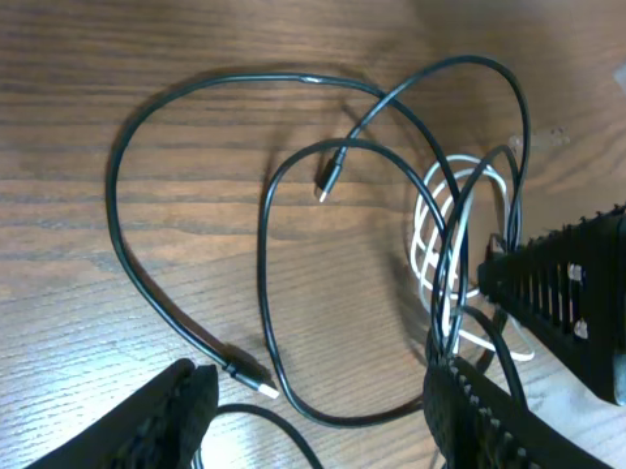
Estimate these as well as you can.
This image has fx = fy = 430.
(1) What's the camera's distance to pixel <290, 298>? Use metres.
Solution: 0.254m.
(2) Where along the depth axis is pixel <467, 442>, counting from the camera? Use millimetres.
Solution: 72mm.
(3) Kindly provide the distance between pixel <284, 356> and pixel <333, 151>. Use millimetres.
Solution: 129mm.
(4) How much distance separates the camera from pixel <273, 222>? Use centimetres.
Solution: 24.8cm.
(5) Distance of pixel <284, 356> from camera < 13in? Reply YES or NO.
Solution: YES.
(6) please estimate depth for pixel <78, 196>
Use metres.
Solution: 0.203m.
